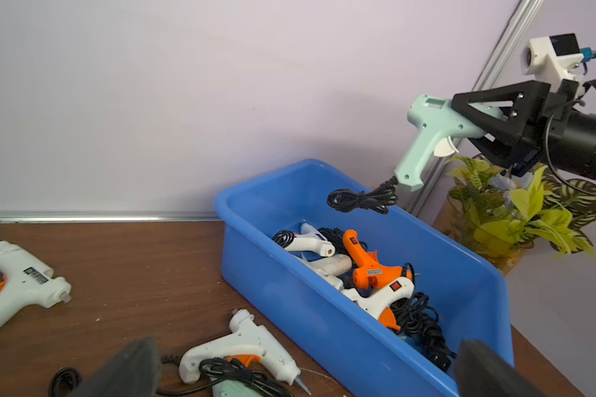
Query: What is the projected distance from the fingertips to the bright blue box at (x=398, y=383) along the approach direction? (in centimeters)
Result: 13.5 centimeters.
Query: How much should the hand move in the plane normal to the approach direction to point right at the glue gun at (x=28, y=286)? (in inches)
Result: Left: 11.9 inches, down: 7.0 inches.
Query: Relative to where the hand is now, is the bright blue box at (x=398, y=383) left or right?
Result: Right.
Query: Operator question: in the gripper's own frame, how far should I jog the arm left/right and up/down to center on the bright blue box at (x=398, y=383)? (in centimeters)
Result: Right: 10.3 centimeters, down: 25.1 centimeters.
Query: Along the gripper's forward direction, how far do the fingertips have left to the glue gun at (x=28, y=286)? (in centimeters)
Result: 19.1 centimeters.
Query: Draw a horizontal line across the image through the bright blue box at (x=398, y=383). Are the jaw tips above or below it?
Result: Above.
